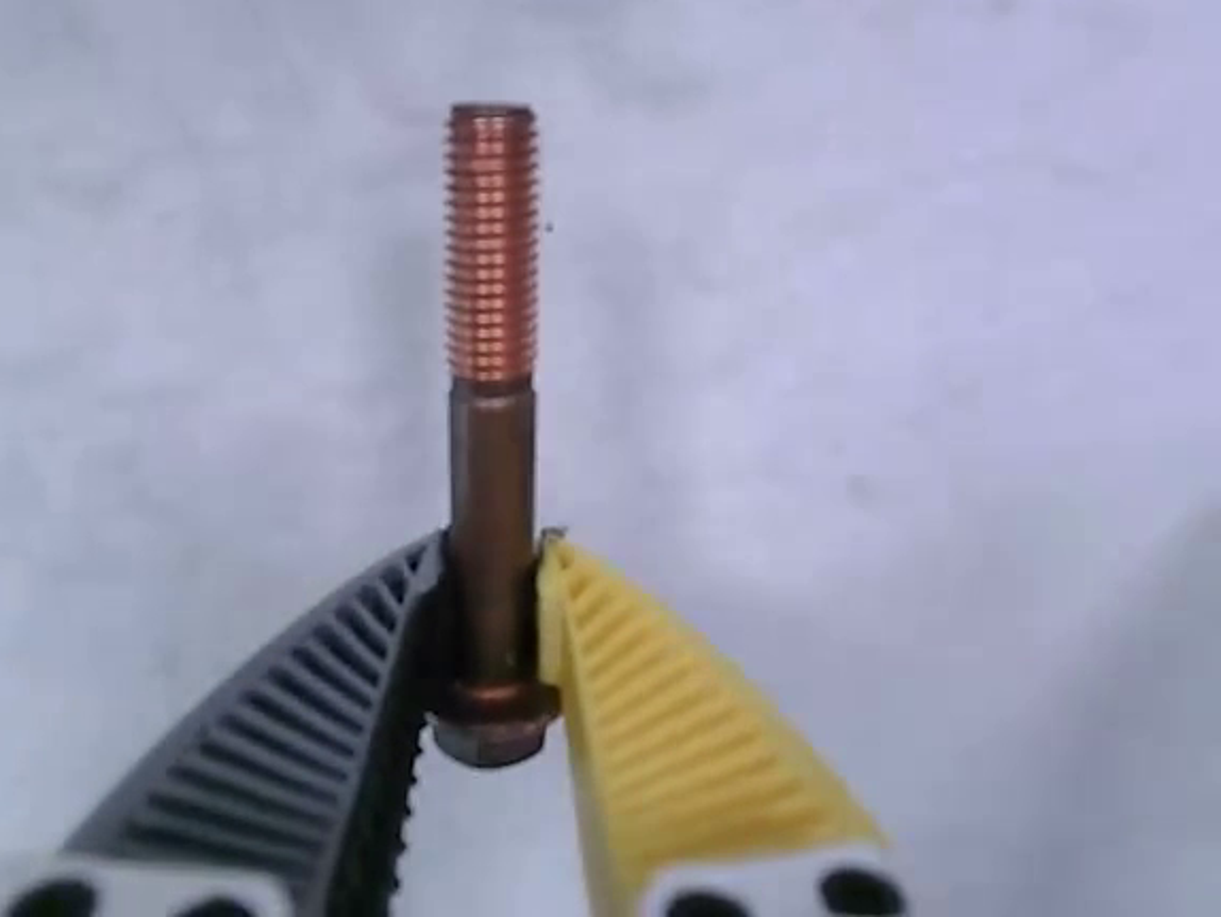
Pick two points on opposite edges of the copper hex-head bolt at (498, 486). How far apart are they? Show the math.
Actual size ≈ 8.0 cm
Edges: (493, 765), (507, 105)
Apparent size = √((507 - 493)² + (765 - 105)²) = 660 px
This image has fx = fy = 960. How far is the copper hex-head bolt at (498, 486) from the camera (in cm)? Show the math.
Depth = focal length × actual size / apparent size = 960 × 8.0 / 660 = 11.6 cm
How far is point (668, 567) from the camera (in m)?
0.165
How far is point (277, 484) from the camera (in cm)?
16.3
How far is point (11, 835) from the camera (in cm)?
20.0
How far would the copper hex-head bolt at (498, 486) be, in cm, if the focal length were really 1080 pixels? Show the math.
Depth = focal length × actual size / apparent size = 1080 × 8.0 / 660 = 13.1 cm
